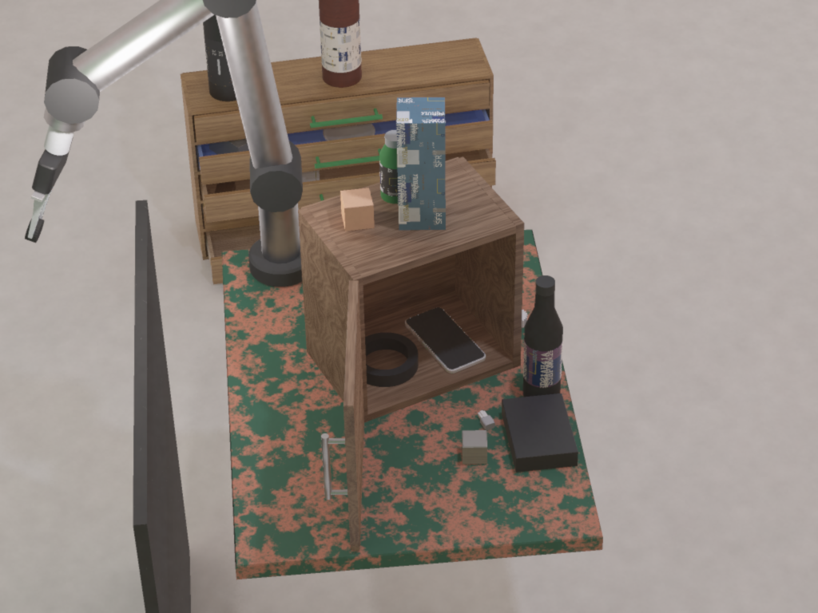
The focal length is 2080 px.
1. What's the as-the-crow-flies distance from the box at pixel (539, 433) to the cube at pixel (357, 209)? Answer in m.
0.44 metres
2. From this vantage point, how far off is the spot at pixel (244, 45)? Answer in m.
3.23 metres
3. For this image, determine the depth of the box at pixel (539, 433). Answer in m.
3.19 metres
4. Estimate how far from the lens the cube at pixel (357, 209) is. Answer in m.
3.14 metres
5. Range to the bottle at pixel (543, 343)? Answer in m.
3.20 metres
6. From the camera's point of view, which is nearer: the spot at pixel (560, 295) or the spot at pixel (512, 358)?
the spot at pixel (512, 358)
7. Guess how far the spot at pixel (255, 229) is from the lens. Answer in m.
4.83 metres
